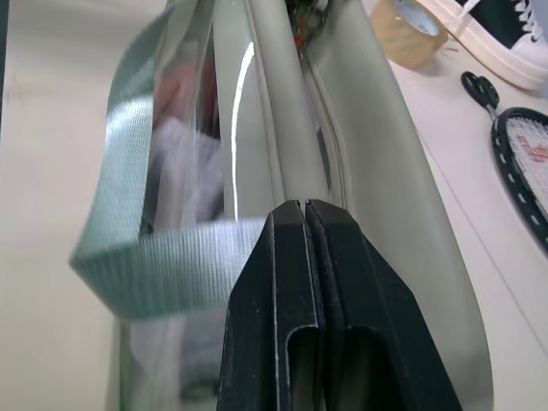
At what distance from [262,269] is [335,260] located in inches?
0.52

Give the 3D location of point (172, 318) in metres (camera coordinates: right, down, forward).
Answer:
(-0.029, 0.033, 0.109)

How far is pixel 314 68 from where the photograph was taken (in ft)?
0.57

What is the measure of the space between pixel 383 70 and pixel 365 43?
16mm

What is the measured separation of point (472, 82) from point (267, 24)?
490mm

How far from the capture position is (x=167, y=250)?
0.337ft

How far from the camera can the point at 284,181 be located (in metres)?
0.11

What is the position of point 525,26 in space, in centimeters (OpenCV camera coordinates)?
(35.5, -25.3, 53.6)

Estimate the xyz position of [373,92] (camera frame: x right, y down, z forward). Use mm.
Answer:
(38, -44, 146)

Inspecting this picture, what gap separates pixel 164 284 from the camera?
10.3 centimetres

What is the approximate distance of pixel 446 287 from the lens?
0.11 m

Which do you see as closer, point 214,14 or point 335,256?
point 335,256

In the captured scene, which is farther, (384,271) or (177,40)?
(177,40)

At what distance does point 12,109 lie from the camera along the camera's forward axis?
248mm

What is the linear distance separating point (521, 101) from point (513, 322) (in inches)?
16.08

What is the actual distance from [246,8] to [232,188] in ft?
0.23

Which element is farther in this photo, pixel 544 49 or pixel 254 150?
pixel 544 49

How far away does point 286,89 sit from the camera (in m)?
0.12

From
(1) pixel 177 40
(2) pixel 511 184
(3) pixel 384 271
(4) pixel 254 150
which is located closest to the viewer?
(3) pixel 384 271

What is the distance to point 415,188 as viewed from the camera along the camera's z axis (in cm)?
12.5

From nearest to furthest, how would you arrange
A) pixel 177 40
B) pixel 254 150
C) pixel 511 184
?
pixel 254 150, pixel 177 40, pixel 511 184

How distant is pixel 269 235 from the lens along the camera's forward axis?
0.08m

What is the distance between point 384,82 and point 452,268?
75 mm
